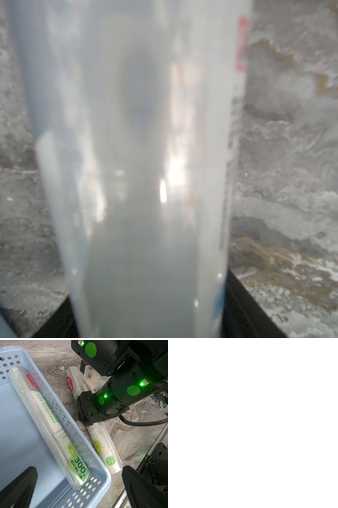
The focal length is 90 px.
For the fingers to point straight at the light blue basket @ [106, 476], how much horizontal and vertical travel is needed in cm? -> Right: 4.7 centimeters, then down: 7.4 centimeters
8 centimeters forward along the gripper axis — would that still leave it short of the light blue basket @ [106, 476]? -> No
